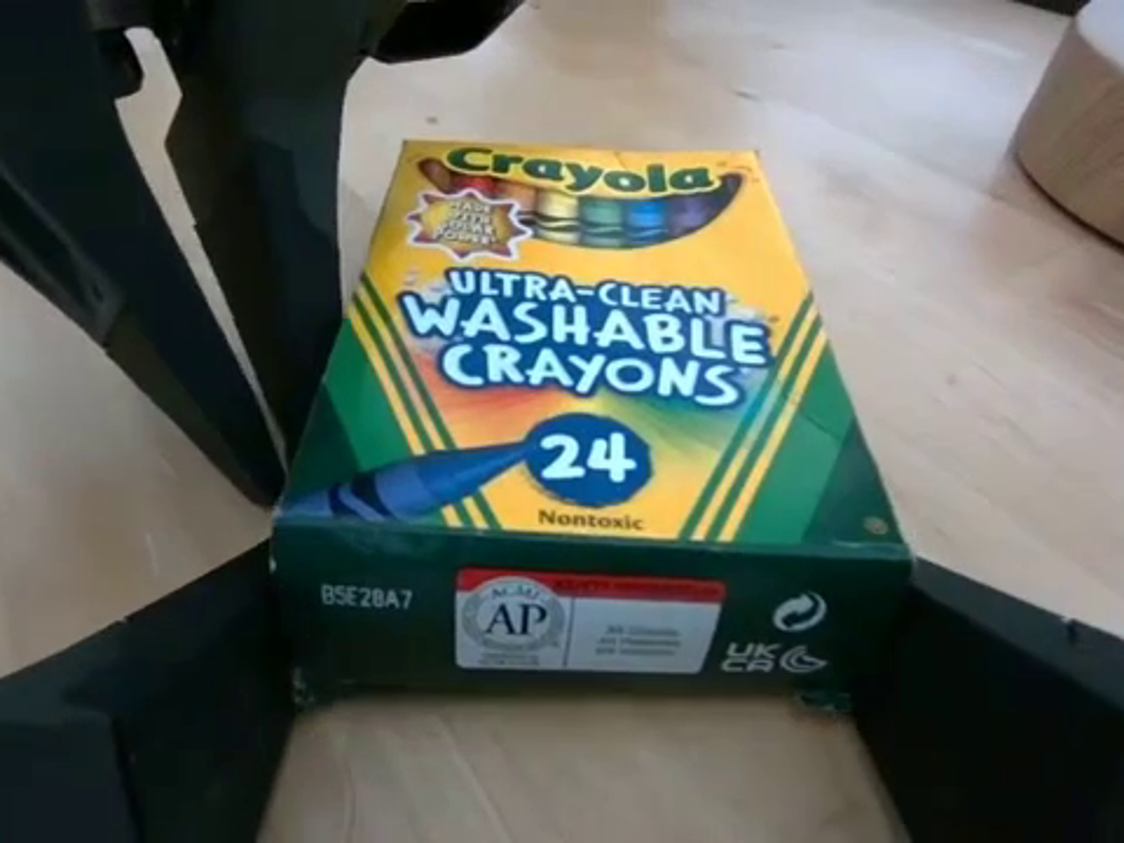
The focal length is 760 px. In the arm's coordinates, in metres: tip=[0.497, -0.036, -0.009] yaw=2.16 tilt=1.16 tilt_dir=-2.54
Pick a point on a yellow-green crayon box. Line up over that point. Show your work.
Yellow-green crayon box: pixel (588, 352)
Where the gripper would land: (559, 554)
Error right in the image ≈ 0.004 m
Error up in the image ≈ 0.017 m
Image right, in the arm's axes = (cos(yaw), sin(yaw)) = (cos(2.16), sin(2.16)) = (-0.556, 0.831)
Image up, in the arm's axes = (-sin(yaw), cos(yaw)) = (-0.831, -0.556)
Move = error right × image right + error up × image up = 0.004 × (-0.556, 0.831) + 0.017 × (-0.831, -0.556) = (-0.016, -0.006) m
New position = tip + move = (0.497, -0.036) + (-0.016, -0.006) = (0.481, -0.042) m
Distance to move = √((-0.016)² + (-0.006)²) = 0.017 m
Lined up to begin with (within 0.02 m)? 0.017 < 0.02, so yes
